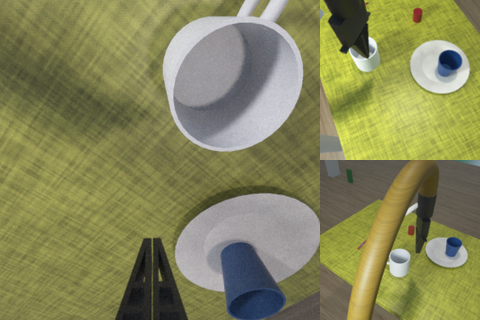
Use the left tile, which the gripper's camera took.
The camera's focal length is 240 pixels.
How deep is the cup at pixel x=247, y=278 relative to the fingertips, in the gripper's pointing direction? Roughly is fine. 10 centimeters.
is the gripper right of the plate at pixel x=254, y=225 No.
how far up or down should you move the gripper, in its own frame, to line up on the cup at pixel x=247, y=278? Roughly is fine. 18 centimeters down.
Is the mug at pixel x=233, y=76 positioned less than 46 centimeters from the arm's fingertips? Yes.
